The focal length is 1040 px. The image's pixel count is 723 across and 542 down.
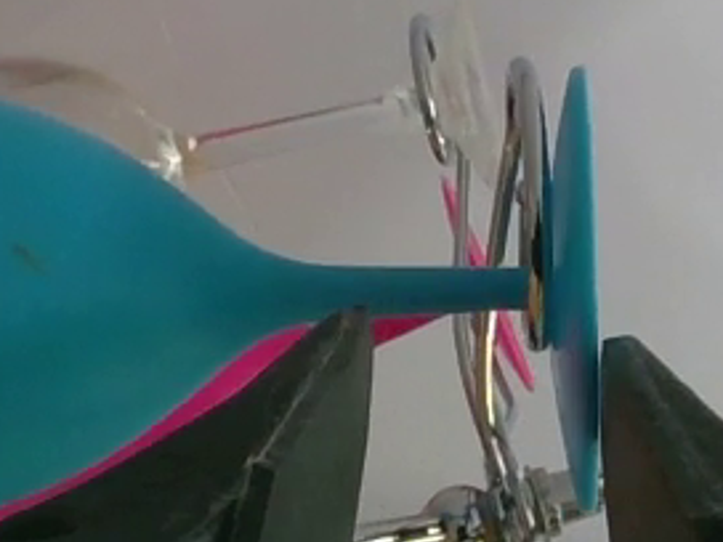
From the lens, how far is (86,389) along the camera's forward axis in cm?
14.9

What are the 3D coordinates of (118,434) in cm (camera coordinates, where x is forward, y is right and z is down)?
(15.5, -3.4, 2.3)

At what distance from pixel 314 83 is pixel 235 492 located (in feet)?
1.383

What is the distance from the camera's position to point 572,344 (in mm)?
144

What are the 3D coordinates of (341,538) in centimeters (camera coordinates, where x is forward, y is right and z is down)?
(12.5, -0.2, 3.1)

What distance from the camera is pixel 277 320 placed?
16.0 centimetres

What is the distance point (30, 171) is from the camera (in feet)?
0.506

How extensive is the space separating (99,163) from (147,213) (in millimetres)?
12

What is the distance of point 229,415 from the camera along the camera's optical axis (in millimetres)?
108

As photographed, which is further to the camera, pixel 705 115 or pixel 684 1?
pixel 705 115

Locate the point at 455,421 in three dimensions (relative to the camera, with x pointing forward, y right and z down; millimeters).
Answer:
(616, 57, 88)

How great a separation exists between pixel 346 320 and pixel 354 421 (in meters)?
0.017

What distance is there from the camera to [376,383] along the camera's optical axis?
1.954 feet

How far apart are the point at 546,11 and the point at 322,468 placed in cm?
41.1

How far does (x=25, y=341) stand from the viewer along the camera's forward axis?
0.474 ft

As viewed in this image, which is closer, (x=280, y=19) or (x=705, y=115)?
(x=280, y=19)

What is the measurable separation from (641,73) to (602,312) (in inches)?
5.68

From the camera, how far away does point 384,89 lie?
19.66 inches

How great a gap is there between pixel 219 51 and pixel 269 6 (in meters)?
0.032

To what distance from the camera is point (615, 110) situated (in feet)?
1.676
